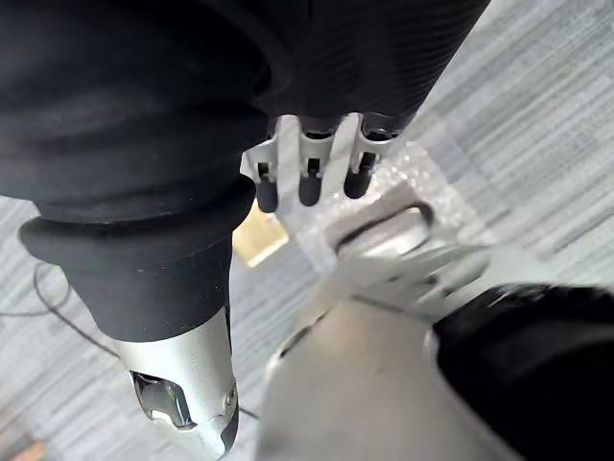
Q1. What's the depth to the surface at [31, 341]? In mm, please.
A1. 733 millimeters.

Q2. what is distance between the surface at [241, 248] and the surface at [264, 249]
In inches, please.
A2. 2.0 inches.

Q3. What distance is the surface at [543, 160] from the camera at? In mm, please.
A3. 501 millimeters.

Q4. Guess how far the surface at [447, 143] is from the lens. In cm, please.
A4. 52.7 centimeters.

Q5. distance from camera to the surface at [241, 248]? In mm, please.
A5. 609 millimeters.

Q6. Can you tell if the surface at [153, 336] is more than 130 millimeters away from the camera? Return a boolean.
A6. False

